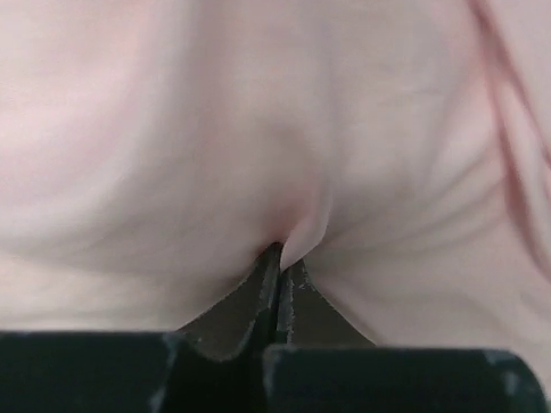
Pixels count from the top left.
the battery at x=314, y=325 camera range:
not in frame
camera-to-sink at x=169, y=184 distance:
not found
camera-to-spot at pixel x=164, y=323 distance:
14.6 centimetres
